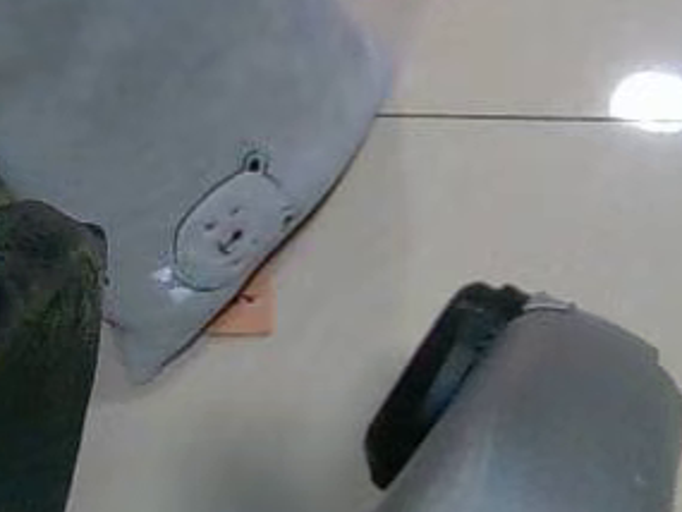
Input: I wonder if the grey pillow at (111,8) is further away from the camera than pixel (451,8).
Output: No
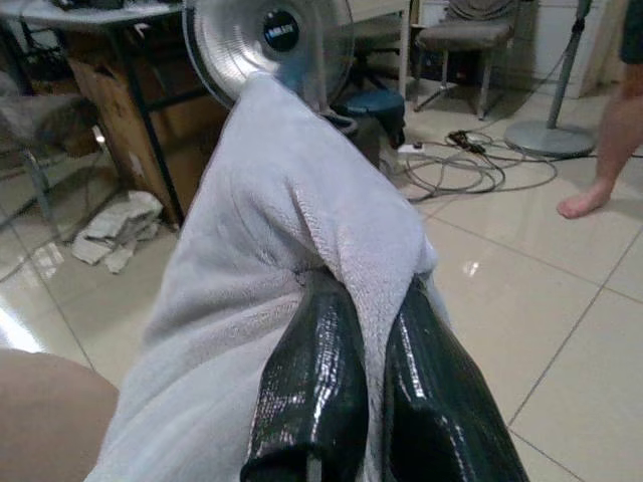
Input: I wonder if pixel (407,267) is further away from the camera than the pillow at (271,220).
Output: No
